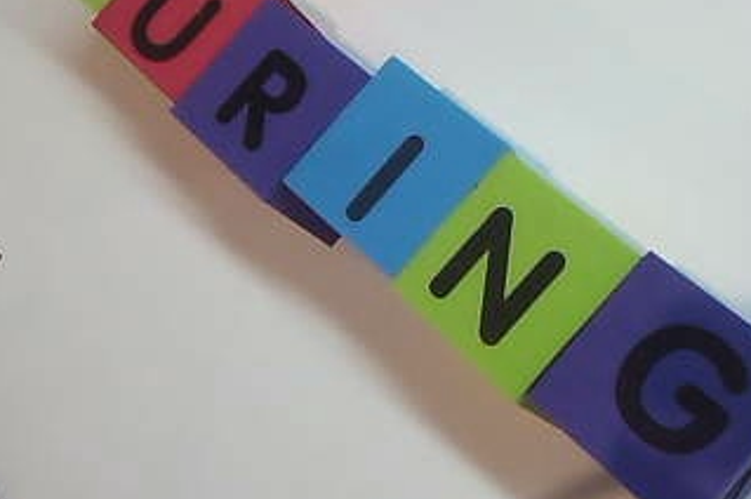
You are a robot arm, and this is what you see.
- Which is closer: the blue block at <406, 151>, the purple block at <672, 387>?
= purple block
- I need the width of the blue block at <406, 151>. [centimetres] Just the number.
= 4.9
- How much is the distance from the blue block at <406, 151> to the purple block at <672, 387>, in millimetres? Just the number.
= 100
